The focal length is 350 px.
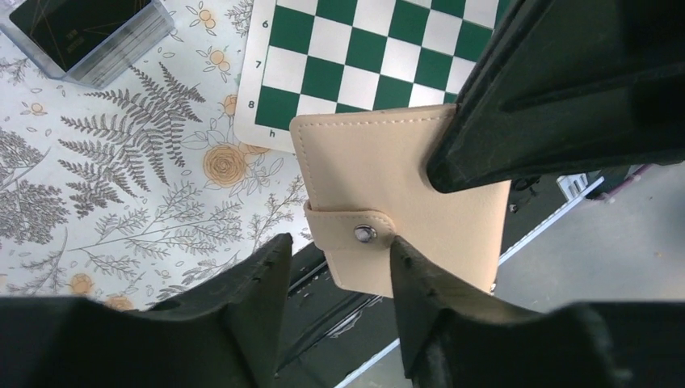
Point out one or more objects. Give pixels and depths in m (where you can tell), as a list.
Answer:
- clear case (121, 56)
- checkerboard (380, 56): 0.347 m

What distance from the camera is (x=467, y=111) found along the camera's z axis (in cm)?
10.7

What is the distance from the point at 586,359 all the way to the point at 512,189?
403mm

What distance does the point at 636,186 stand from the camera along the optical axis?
1.440 feet

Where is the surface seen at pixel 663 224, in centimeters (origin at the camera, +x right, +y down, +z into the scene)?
(42.7, 3.6, 45.9)

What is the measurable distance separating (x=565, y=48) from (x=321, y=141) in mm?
78

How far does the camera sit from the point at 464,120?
10.8 centimetres

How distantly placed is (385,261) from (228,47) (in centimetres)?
26.5

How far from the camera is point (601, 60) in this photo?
0.091 metres

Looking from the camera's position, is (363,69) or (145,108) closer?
(145,108)

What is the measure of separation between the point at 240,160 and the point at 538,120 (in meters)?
0.281

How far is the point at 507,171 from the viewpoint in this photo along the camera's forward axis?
0.114 metres

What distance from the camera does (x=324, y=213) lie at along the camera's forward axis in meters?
0.145

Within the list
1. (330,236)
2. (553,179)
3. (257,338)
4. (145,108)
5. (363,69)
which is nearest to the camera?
(257,338)

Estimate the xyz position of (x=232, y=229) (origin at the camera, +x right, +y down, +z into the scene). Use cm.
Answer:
(-11.1, 3.1, 34.4)

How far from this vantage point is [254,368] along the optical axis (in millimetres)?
87

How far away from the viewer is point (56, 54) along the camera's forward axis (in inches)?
9.94

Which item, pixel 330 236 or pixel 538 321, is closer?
pixel 538 321
